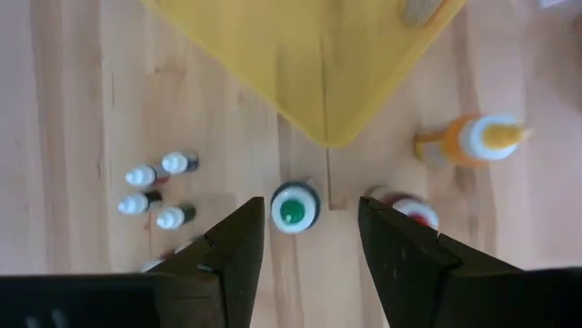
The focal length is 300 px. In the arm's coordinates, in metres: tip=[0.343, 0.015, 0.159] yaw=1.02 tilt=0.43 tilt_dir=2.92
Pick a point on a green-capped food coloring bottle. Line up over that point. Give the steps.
Green-capped food coloring bottle: at (293, 209)
Spot straight below the gripper: (327, 189)
Offset right in the picture ≈ -0.018 m
Offset up in the picture ≈ -0.007 m
Picture right, in the arm's axes = (cos(yaw), sin(yaw)) = (cos(1.02), sin(1.02)) = (0.523, 0.852)
Picture up, in the arm's axes = (-sin(yaw), cos(yaw)) = (-0.852, 0.523)
Move = offset right · picture right + offset up · picture up = -0.018 · (0.523, 0.852) + (-0.007) · (-0.852, 0.523) = (-0.003, -0.019) m
New position = tip + move = (0.343, 0.015) + (-0.003, -0.019) = (0.340, -0.004) m
Distance to move = √((-0.003)² + (-0.019)²) = 0.019 m
Lined up to begin with (within 0.02 m)? 0.019 < 0.02, so yes
